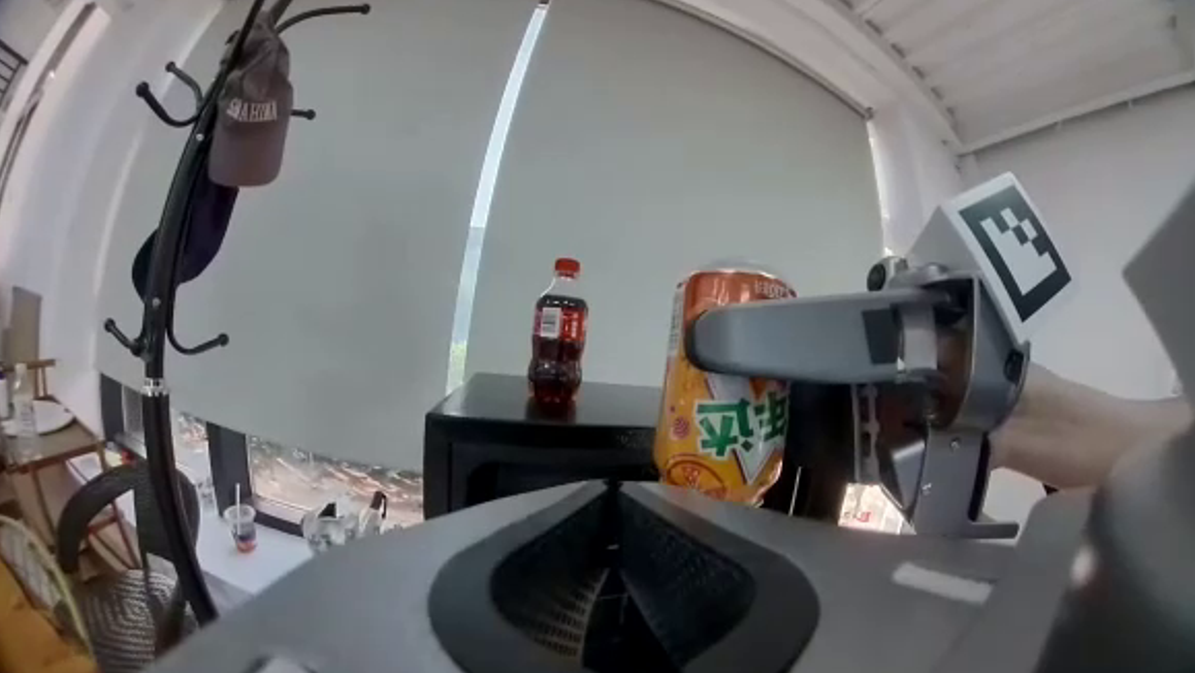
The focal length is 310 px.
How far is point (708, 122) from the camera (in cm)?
96.3
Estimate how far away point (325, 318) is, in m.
0.63
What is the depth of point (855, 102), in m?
1.24
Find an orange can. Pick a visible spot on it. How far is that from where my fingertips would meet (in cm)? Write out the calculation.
Where the fingertips would meet: pixel (637, 475), depth ~ 11.0 cm
Orange can: pixel (725, 391), depth ~ 13.0 cm
Forward = object depth - fingertip depth = 13.0 - 11.0 = 2.0 cm
Right of the fingertips ~ 3.9 cm
Down from the fingertips ~ -2.8 cm
Distance = sqrt(forward**2 + right**2 + down**2) = sqrt(2.0**2 + 3.9**2 + (-2.8)**2) = 5.2 cm
